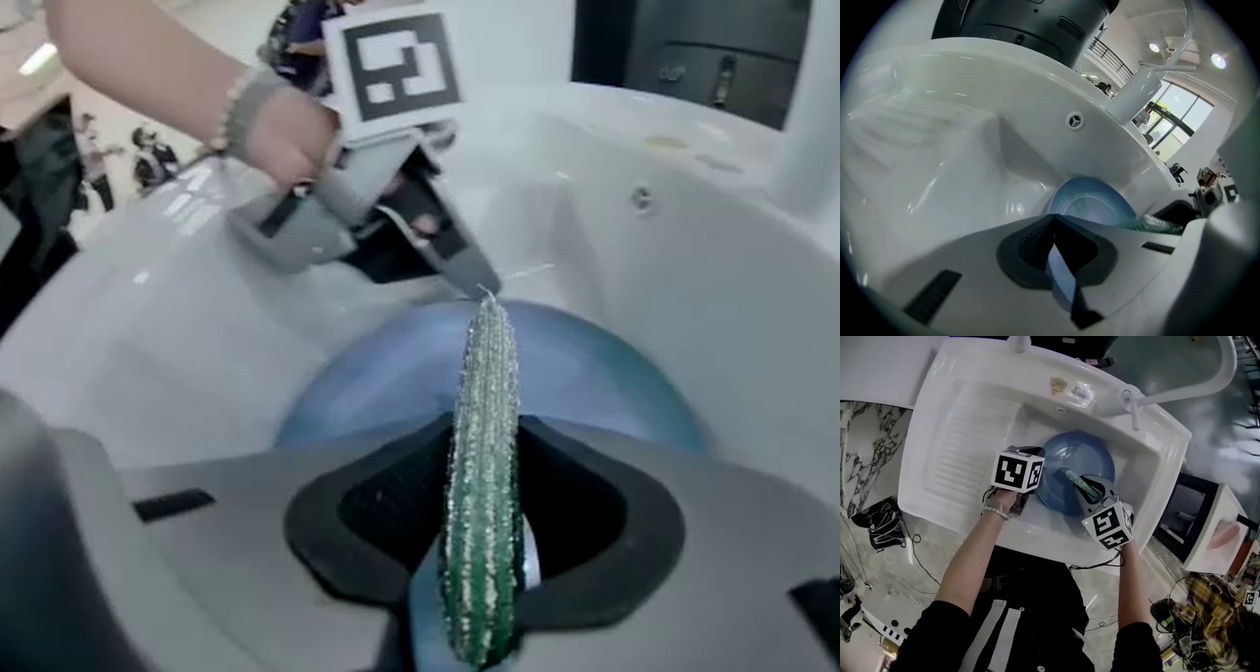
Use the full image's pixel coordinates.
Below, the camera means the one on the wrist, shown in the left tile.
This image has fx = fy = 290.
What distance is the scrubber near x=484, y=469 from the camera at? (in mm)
Approx. 86 mm
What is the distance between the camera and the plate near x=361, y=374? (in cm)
Approx. 21.6 cm
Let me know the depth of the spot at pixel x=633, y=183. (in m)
Approx. 0.149 m
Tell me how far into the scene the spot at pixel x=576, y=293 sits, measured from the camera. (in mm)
Approx. 241 mm
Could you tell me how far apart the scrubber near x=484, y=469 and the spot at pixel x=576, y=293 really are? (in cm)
Approx. 21.6 cm
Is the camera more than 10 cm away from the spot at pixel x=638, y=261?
Yes
